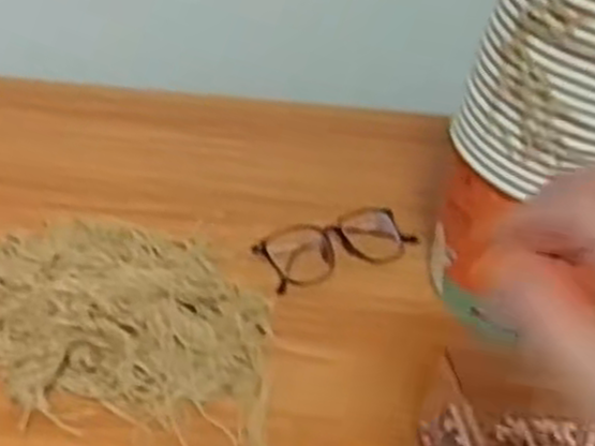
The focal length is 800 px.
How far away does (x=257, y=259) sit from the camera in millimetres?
647

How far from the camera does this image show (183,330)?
54.2 centimetres

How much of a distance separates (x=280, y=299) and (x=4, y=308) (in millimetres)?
209

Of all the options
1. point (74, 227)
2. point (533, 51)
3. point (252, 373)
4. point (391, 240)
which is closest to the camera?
point (533, 51)

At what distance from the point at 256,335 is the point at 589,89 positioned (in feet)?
0.869

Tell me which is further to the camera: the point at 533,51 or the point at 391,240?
the point at 391,240

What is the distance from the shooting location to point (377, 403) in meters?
0.552

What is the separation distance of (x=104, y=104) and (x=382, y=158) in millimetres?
275

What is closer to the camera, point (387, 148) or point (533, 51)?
point (533, 51)

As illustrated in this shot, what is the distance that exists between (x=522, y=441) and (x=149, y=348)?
0.248 metres

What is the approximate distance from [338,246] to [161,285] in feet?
0.639

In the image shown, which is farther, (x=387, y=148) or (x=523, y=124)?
(x=387, y=148)

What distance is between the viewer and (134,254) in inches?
22.67

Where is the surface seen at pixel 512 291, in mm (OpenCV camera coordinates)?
(76, 24, 320)

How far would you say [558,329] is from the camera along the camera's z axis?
0.301 metres

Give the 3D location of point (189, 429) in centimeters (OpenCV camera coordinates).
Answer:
(-7.1, 13.1, 52.0)

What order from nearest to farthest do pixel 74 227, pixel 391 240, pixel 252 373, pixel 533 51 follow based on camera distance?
pixel 533 51 < pixel 252 373 < pixel 74 227 < pixel 391 240

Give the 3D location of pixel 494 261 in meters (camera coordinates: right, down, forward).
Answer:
(0.073, 0.014, 0.332)

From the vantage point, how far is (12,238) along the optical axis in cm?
59.9

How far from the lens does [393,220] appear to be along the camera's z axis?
0.713 metres

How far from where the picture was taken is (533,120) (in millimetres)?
524

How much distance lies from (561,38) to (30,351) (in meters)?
0.371

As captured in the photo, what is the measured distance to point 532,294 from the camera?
12.33 inches
